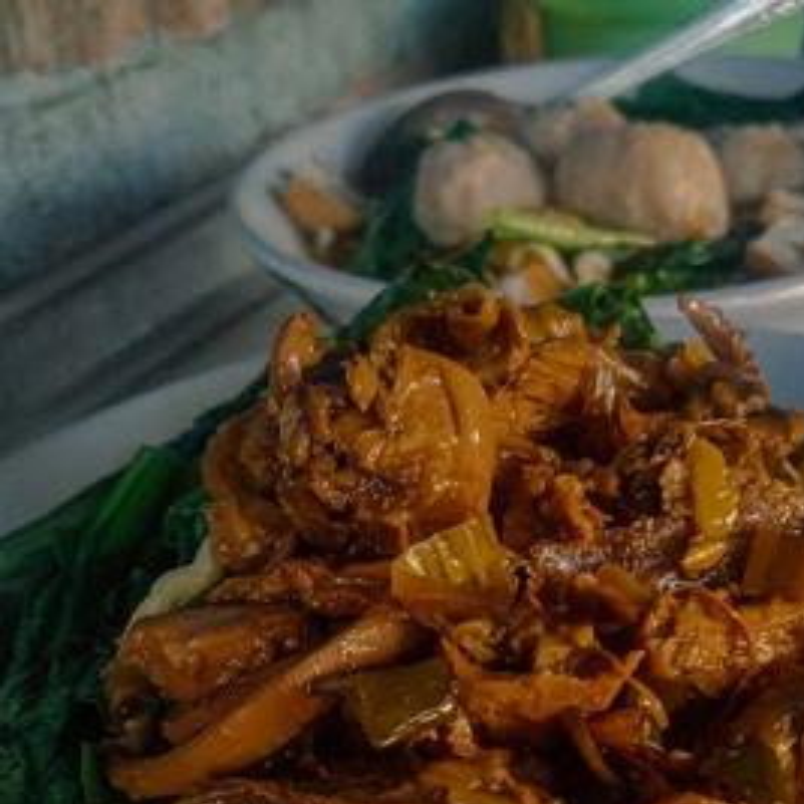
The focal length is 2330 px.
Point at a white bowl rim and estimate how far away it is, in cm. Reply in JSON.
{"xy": [663, 305], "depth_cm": 45.9}
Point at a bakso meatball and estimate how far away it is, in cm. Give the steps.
Position in the image: (645, 182)
Opposite edges: (558, 161), (724, 197)
Size in pixels = √((724 - 558)² + (197 - 161)²) = 170 px
Physical size ≈ 4.0 cm
Distance from the camera = focal length · physical size / size in pixels = 2330 · 4.0 / 170 = 54.8 cm
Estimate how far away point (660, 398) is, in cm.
40.0
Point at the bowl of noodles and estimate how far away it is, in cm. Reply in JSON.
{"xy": [636, 191], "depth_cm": 54.4}
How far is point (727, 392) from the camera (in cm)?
39.5
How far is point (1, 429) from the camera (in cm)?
53.8
